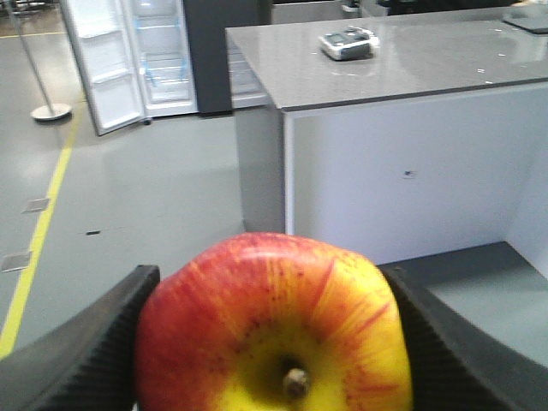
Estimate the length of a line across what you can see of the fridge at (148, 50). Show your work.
Actual size ≈ 75.0 cm
Edges: (78, 68), (187, 41)
Apparent size = √((187 - 78)² + (68 - 41)²) = 112 px
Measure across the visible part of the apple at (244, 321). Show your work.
Actual size ≈ 6.3 cm
Edges: (139, 321), (400, 321)
Apparent size = 400 - 139 = 261 px
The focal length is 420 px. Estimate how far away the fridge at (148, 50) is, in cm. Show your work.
Distance from the camera = focal length × actual size / apparent size = 420 × 75.0 / 112 = 281.2 cm
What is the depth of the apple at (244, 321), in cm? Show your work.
Distance from the camera = focal length × actual size / apparent size = 420 × 6.3 / 261 = 10.1 cm
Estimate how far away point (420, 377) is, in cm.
9.2
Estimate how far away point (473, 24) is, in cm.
154.8
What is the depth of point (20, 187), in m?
2.444
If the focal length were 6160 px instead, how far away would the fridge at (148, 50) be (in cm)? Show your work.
Distance from the camera = focal length × actual size / apparent size = 6160 × 75.0 / 112 = 4125.0 cm
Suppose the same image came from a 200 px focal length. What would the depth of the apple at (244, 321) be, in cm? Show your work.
Distance from the camera = focal length × actual size / apparent size = 200 × 6.3 / 261 = 4.8 cm
